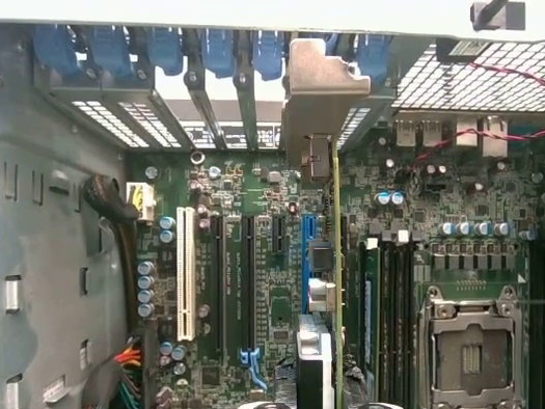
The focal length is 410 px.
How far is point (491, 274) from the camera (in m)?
0.290
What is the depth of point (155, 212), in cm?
27.3
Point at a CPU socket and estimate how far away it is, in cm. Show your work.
Pixel: (471, 358)
Opposite edges: (428, 357), (521, 356)
Apparent span = sqrt((521 - 428)**2 + (357 - 356)**2) = 93 px
True span ~ 6.9 cm
Distance from the camera = focal length * true span / apparent span = 410 * 6.9 / 93 = 30.4 cm
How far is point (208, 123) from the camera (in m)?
0.214
